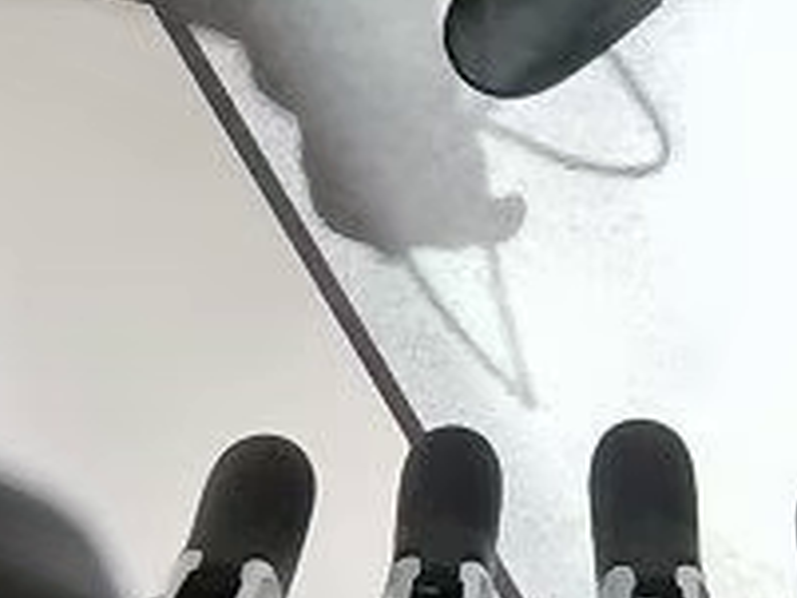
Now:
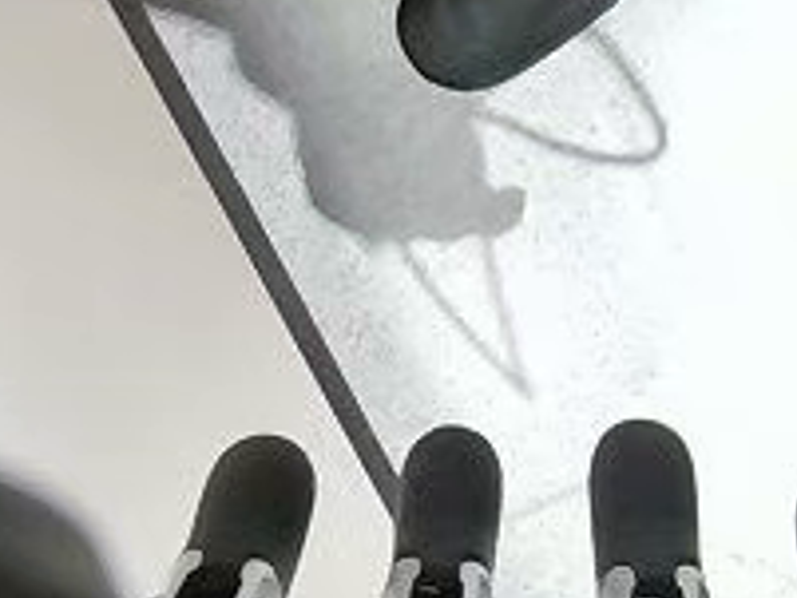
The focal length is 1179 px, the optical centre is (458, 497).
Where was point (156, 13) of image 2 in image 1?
[202, 34]
